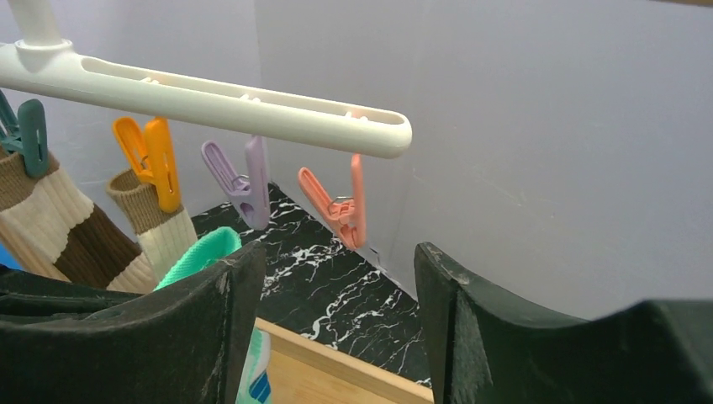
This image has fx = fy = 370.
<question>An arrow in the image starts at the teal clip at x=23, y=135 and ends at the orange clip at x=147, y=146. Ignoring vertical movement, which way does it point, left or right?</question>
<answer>Right.</answer>
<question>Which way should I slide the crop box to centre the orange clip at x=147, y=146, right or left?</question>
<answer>Left.</answer>
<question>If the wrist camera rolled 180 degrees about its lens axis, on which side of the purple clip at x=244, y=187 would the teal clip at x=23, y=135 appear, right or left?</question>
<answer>Right.</answer>
